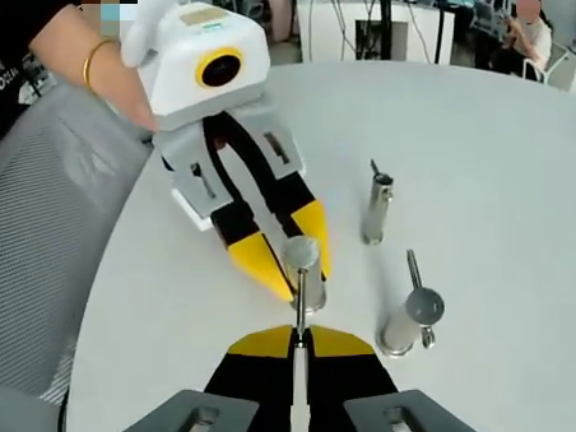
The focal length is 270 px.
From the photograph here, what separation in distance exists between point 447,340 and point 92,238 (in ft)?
1.129

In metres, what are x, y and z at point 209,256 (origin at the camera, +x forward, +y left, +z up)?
(0.216, 0.065, -0.034)

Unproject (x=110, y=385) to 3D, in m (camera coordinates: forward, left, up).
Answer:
(0.144, 0.137, -0.133)

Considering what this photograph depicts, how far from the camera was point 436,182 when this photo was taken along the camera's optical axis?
242 mm

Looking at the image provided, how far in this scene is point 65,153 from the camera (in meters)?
0.222

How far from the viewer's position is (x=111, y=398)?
137mm

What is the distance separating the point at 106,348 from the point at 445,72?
689 mm

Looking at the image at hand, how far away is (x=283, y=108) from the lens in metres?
0.365

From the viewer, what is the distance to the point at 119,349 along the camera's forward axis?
16.4cm

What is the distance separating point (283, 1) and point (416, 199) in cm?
363.7

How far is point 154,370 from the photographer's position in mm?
155

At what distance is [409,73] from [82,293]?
24.25 inches

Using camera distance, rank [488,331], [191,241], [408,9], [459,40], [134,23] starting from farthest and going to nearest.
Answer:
1. [459,40]
2. [408,9]
3. [191,241]
4. [488,331]
5. [134,23]

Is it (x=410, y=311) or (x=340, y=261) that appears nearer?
(x=410, y=311)

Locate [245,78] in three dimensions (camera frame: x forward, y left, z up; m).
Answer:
(0.139, 0.025, 0.079)

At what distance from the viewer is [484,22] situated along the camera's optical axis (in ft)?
7.449

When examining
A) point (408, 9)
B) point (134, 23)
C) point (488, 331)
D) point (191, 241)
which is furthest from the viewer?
point (408, 9)

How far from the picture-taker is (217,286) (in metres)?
0.198

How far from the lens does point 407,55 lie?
5.326ft

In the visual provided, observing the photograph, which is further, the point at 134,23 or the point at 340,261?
the point at 340,261

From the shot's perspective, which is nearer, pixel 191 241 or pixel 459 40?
pixel 191 241

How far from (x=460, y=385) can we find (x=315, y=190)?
20.7 cm

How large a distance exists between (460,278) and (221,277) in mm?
188
